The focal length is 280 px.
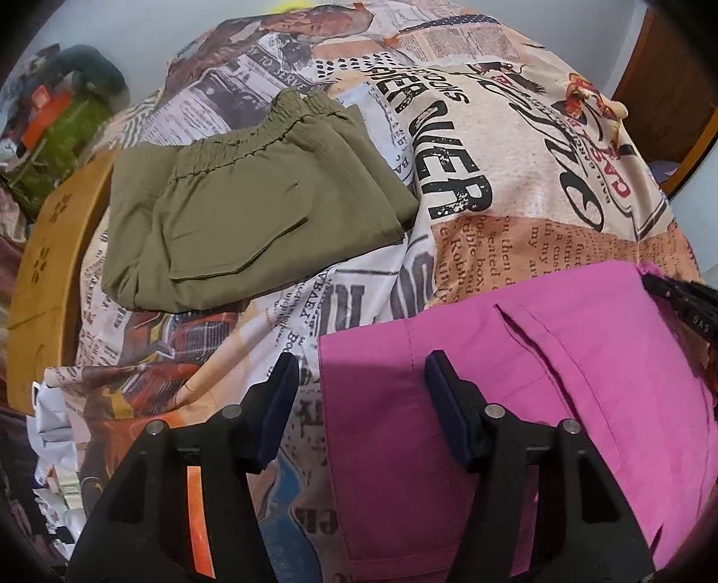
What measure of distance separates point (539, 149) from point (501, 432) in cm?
20.4

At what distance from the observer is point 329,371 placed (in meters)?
0.096

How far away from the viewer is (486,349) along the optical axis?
0.108m

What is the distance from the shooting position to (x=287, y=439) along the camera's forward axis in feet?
0.408

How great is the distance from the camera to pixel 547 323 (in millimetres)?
110

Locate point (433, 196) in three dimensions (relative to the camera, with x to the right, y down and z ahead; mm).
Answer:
(41, -52, 144)

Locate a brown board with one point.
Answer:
[45, 268]

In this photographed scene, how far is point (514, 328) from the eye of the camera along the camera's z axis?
0.114m

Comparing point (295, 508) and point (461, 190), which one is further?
point (461, 190)

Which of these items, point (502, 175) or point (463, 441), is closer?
point (463, 441)

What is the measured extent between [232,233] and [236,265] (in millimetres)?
27

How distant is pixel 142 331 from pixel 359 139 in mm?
230

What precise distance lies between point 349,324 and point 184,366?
0.399 feet

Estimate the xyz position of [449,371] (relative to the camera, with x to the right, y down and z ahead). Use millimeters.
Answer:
(31, 29, 91)

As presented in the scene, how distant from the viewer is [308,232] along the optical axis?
0.561 ft

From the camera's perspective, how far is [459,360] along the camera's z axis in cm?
10.5

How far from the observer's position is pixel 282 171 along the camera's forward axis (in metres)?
0.195

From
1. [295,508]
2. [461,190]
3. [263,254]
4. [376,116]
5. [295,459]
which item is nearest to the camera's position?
[295,508]

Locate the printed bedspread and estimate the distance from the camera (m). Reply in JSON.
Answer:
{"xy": [515, 157], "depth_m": 0.154}
